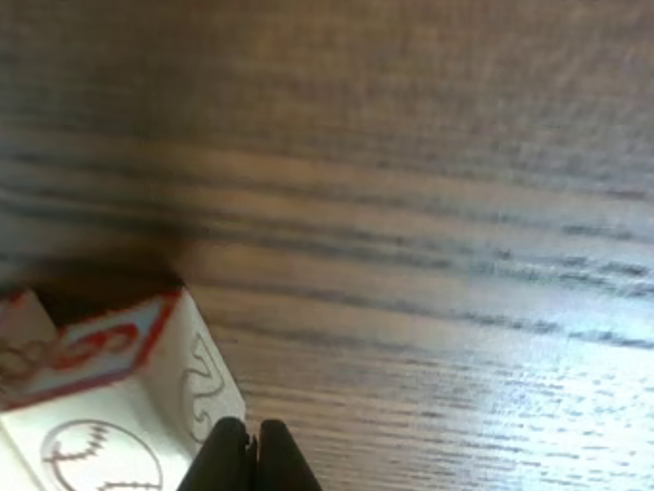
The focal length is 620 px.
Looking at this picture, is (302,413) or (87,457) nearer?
(87,457)

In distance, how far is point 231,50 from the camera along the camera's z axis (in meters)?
0.099

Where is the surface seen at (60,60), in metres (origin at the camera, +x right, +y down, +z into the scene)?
(-0.045, -0.031, 0.100)

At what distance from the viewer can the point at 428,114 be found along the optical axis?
0.339ft

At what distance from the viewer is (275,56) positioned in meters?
0.100

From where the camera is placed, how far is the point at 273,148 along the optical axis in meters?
0.106

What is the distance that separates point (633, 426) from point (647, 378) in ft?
0.036

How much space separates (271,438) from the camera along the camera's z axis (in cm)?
8.4

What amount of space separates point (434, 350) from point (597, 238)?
0.034 meters

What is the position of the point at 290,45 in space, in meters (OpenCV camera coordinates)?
(-0.006, -0.032, 0.099)

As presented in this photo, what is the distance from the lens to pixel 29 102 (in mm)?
103

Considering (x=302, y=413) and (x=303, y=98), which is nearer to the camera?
(x=303, y=98)

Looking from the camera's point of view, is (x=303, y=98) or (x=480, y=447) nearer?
(x=303, y=98)

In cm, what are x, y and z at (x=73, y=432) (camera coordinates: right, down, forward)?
(-4.0, 2.9, 9.4)

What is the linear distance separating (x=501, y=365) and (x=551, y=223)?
29mm

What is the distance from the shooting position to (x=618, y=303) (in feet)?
0.382

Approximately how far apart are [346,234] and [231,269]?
0.022 meters

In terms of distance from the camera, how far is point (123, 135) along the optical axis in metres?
0.105

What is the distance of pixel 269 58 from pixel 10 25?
1.74 inches

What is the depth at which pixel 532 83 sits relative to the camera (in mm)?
101

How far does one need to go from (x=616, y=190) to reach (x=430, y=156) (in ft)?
0.101
